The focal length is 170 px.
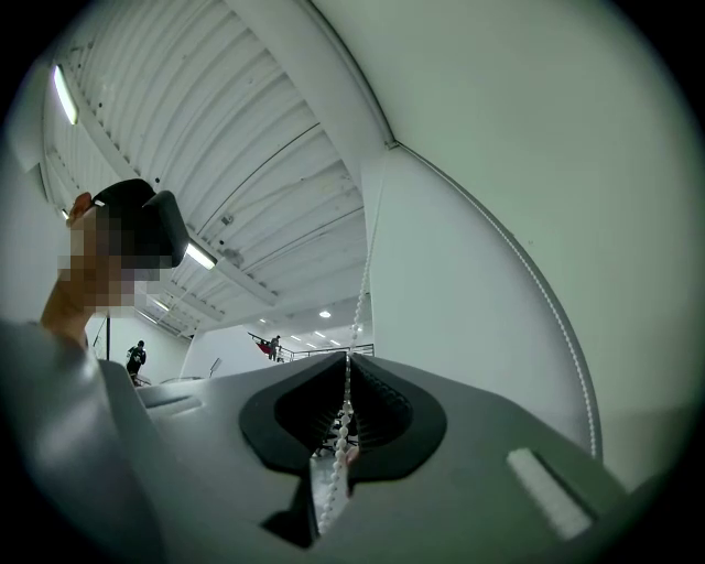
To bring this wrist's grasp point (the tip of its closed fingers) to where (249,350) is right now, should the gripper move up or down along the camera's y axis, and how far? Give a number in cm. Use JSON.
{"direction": "down", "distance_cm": 217.4}

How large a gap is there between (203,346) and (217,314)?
5.101 ft

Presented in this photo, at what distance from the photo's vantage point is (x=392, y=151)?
2.178 feet

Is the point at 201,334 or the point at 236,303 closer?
the point at 236,303

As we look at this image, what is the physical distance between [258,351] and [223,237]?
4.253 metres

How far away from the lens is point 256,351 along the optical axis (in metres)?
4.384

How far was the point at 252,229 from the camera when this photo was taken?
1482 millimetres

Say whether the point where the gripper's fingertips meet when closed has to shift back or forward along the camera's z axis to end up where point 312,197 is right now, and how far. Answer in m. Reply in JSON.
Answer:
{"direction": "forward", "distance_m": 1.150}

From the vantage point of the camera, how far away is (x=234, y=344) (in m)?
3.919

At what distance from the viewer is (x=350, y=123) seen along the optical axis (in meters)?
0.673

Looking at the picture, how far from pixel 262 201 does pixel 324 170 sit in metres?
0.600

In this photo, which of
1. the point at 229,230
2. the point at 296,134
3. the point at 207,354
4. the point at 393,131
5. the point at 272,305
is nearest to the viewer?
the point at 393,131

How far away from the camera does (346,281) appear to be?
189.0cm

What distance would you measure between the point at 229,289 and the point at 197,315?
7.283ft

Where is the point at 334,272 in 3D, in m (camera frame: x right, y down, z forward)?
(-0.195, -0.038, 1.956)

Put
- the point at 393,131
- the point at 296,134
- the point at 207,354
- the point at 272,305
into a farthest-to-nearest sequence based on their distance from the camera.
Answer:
the point at 207,354 → the point at 272,305 → the point at 296,134 → the point at 393,131

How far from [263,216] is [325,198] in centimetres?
60.5

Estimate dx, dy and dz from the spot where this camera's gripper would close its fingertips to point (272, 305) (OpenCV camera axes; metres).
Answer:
(-1.136, 0.385, 2.172)

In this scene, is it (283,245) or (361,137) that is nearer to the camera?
(361,137)

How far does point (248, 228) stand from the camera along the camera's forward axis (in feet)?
4.809

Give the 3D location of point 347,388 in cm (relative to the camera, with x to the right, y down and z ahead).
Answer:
(-0.2, 7.4, 9.6)

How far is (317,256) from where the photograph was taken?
176.2 centimetres

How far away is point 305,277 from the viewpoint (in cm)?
203.1

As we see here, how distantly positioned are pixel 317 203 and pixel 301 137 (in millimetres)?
522

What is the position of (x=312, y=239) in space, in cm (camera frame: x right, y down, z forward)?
(-38.0, -35.8, 159.4)

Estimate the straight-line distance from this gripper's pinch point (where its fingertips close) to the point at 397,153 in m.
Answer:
0.800

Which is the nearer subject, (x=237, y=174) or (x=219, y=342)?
(x=237, y=174)
